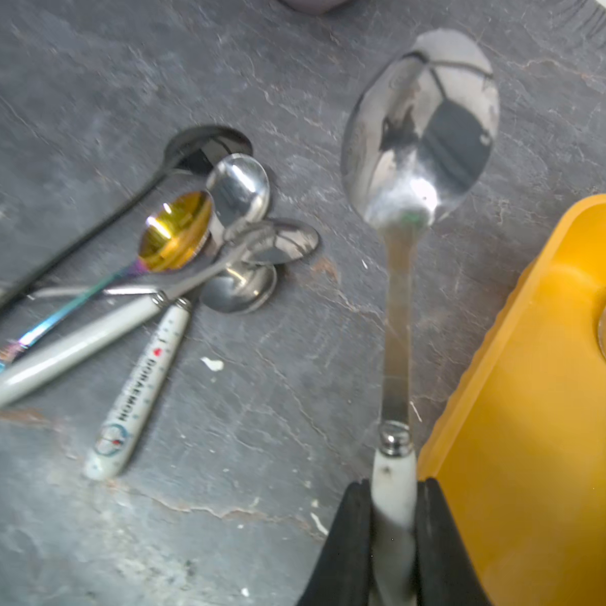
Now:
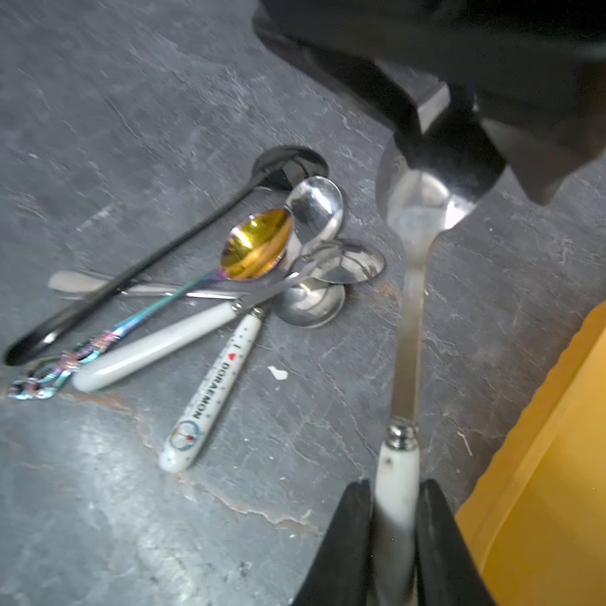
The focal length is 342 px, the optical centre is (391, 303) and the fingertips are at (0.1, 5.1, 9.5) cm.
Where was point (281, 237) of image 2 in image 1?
[201, 222]
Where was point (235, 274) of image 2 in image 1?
[154, 266]
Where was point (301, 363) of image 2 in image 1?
[237, 351]
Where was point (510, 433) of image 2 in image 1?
[453, 394]
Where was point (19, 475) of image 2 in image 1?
out of view
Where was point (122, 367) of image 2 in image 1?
[33, 377]
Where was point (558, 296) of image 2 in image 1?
[498, 257]
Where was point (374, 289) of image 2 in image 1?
[310, 267]
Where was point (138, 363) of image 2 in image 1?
[51, 371]
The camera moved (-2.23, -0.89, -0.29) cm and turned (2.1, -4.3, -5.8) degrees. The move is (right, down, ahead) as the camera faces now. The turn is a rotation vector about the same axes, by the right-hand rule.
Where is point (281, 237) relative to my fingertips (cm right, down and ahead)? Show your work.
In image 1: (201, 222)
Lens distortion: small
Without the rotation = (201, 222) rotated by (-2.1, 4.3, 5.8) degrees = (243, 221)
Parallax in x = 243 − 281 = -38 px
Pixels from centre = 243 − 391 = -148 px
Depth = (focal length × move right − pixels from centre × move ahead) / parallax = (342 × (-2.23) − (-148) × (-0.29)) / (-38) = (-762.66 − 42.92) / (-38) = -805.58 / (-38) = 21.2 cm
Right of the camera ≈ -6.8 cm
Down from the camera ≈ -3.8 cm
From the fingertips = (right, down, depth) − fingertips = (-6.8, -3.8, 21.2) − (0.1, 5.1, 9.5) = (-6.9, -8.9, 11.7) cm
Between the fingers? no
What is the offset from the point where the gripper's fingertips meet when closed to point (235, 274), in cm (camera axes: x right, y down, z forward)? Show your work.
In image 1: (154, 266)
Lens distortion: small
Without the rotation = (154, 266) rotated by (-2.1, 4.3, 5.8) degrees = (195, 259)
Parallax in x = 195 − 235 = -40 px
Pixels from centre = 195 − 391 = -196 px
Depth = (focal length × move right − pixels from centre × move ahead) / parallax = (342 × (-2.23) − (-196) × (-0.29)) / (-40) = (-762.66 − 56.84) / (-40) = -819.5 / (-40) = 20.5 cm
Right of the camera = (x − centre x) × depth / focal length = (235 − 391) × 20.5 / 342 = -9.4 cm
Down from the camera = (y − centre y) × depth / focal length = (274 − 303) × 20.5 / 342 = -1.7 cm
From the fingertips = (right, down, depth) − fingertips = (-9.4, -1.7, 20.5) − (0.1, 5.1, 9.5) = (-9.5, -6.8, 11.0) cm
Between the fingers? no
